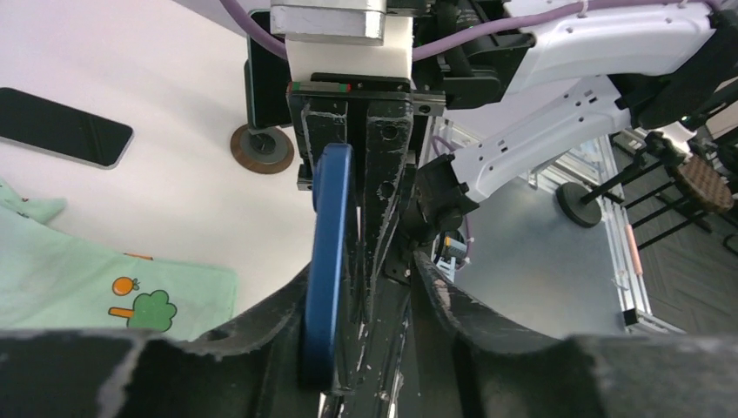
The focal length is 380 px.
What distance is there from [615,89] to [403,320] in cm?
37.4

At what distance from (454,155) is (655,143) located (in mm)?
453

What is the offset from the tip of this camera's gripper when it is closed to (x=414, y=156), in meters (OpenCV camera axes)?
(0.026, -0.051, 0.077)

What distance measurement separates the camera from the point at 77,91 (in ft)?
1.616

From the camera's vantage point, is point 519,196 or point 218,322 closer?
point 218,322

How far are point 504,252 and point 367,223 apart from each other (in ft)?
1.733

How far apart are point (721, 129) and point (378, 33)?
491.1 centimetres

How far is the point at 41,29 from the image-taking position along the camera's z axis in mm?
518

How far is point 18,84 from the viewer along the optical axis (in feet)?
1.528

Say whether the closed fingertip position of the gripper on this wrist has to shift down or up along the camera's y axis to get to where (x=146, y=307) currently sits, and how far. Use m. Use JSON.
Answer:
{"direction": "down", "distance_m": 0.084}

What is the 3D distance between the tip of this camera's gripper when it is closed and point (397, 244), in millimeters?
424

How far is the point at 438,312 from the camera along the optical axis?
0.084m

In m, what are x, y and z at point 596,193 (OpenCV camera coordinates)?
(0.488, -0.037, 0.821)

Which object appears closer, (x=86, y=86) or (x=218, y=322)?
(x=218, y=322)

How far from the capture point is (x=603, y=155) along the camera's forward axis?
3.364 feet

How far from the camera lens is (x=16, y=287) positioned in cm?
32.9

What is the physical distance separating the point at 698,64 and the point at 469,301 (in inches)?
14.96

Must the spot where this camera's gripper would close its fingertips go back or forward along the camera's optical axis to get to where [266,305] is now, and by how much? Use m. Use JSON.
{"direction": "back", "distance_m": 0.058}

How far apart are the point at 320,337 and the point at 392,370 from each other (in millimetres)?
431

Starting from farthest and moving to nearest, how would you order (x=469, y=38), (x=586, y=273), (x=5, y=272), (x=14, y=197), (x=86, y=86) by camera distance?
(x=586, y=273) → (x=86, y=86) → (x=14, y=197) → (x=5, y=272) → (x=469, y=38)

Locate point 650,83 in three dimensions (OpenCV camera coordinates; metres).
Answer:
(0.271, -0.125, 0.365)

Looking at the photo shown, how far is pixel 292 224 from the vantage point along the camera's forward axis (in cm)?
52.6

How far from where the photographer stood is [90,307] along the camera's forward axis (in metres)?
0.372

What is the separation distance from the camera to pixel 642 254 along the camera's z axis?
2.317 meters

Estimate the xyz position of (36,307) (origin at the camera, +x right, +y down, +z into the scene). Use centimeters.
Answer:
(-30.9, 8.9, 34.1)

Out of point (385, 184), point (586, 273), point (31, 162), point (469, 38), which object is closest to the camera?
point (385, 184)

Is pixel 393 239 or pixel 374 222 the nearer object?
pixel 374 222
